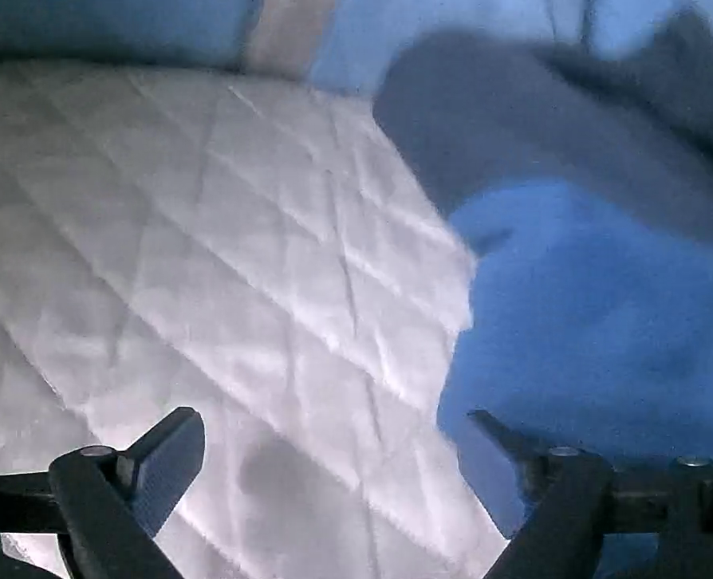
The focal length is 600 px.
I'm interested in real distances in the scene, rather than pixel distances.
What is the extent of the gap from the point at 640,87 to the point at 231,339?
290mm

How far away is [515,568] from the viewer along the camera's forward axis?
0.066 metres

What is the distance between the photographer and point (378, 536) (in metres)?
0.172

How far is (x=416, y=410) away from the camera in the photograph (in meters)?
0.211

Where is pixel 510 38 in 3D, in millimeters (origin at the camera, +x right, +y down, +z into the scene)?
(89, -143, 310)

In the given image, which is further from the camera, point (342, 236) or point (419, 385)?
point (342, 236)

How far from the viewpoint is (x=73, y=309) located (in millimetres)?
195

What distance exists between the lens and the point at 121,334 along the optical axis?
0.195 metres

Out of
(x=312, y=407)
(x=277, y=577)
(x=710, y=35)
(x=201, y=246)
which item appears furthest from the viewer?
(x=710, y=35)

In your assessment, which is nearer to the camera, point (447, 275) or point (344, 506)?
point (344, 506)

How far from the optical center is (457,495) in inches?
7.43

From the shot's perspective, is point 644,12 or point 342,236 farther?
point 644,12

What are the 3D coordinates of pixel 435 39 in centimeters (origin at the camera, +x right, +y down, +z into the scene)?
(4.0, -12.4, 27.4)

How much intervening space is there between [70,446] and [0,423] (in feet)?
0.082

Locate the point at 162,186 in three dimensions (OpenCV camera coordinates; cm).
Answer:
(-8.5, -4.6, 24.8)

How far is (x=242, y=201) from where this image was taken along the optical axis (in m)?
0.257

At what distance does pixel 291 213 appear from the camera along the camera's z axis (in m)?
0.263

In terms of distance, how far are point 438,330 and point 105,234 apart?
140 mm

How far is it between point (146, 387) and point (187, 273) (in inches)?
2.10

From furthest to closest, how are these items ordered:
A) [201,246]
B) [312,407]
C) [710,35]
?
[710,35] → [201,246] → [312,407]

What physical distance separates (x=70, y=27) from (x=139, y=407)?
19.3 cm

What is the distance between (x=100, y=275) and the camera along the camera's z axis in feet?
0.686

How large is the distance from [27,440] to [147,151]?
5.90 inches
